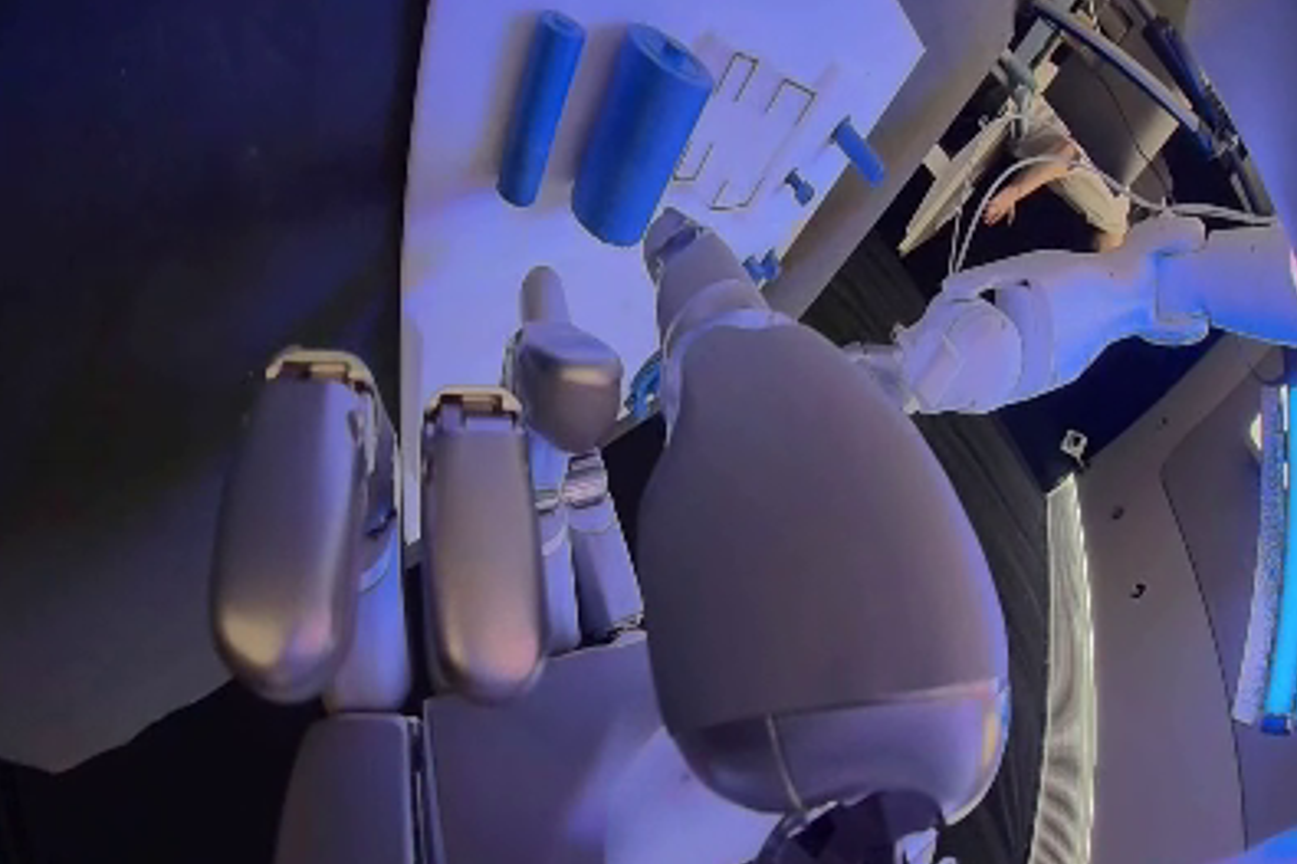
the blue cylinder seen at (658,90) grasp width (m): 0.03
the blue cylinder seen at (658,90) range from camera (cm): 12
